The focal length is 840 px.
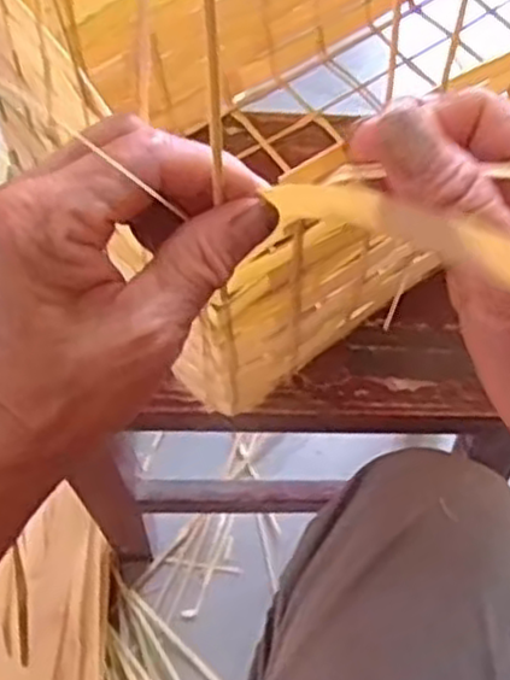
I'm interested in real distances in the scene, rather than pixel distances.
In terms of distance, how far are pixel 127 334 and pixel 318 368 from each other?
0.217m

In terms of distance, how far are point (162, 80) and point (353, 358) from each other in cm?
20.9

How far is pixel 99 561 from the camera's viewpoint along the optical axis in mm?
770

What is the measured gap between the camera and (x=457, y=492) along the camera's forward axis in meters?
0.405

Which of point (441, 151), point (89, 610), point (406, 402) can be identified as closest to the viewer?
point (441, 151)

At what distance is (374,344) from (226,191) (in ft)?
0.675

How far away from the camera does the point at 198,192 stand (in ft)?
0.931

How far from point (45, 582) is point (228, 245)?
22.86 inches

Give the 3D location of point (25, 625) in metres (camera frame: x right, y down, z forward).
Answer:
(-0.194, 0.245, 0.771)

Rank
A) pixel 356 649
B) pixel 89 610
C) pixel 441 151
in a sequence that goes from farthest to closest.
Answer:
pixel 89 610
pixel 356 649
pixel 441 151

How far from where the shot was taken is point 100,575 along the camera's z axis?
0.770 m

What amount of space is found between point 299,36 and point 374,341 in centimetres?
22.3

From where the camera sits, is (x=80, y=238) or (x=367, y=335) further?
(x=367, y=335)

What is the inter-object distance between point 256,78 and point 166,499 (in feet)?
1.025

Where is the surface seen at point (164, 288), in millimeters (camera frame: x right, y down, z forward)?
(-28, -17, 278)

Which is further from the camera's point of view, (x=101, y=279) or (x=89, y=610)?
(x=89, y=610)

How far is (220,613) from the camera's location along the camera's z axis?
30.29 inches

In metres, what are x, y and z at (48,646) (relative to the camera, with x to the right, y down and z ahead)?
(-0.172, 0.260, 0.759)

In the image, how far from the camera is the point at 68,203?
0.866 feet

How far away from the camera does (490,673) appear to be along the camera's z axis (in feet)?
1.178

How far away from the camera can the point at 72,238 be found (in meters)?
0.266

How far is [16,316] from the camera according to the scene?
26.3 cm
